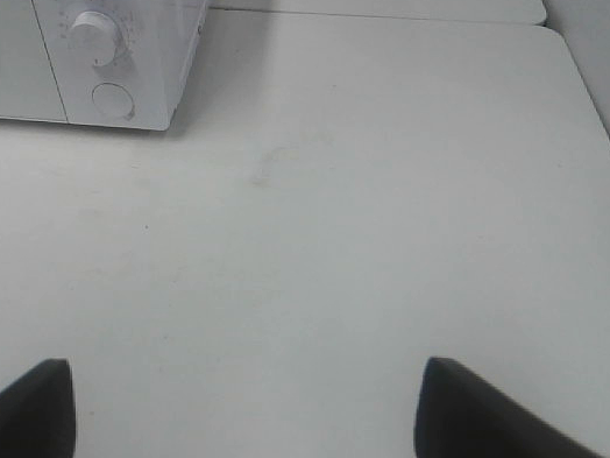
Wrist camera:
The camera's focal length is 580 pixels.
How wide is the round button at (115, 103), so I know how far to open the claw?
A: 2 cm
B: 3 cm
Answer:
B
